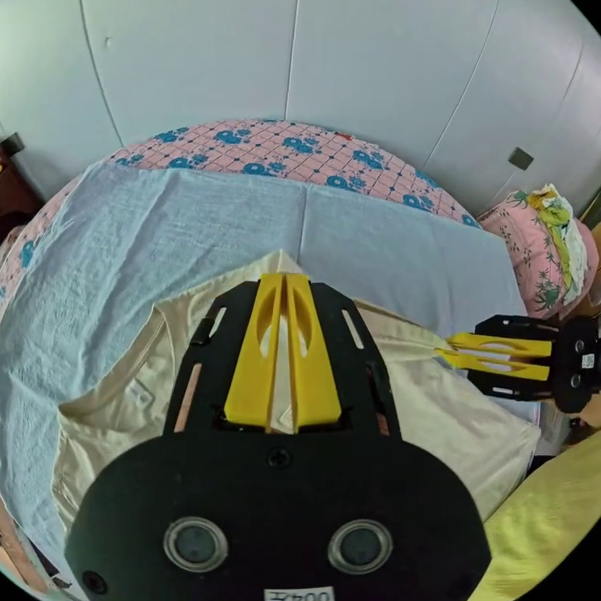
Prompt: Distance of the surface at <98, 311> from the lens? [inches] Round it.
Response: Around 12 in.

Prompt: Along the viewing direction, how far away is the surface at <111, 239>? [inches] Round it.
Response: Around 14 in.

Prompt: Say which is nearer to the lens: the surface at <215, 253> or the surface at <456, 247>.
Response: The surface at <215, 253>.

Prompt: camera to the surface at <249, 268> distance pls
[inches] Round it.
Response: Around 15 in.

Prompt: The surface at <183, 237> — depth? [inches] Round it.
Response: Around 16 in.

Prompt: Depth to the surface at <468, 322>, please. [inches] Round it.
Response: Around 17 in.

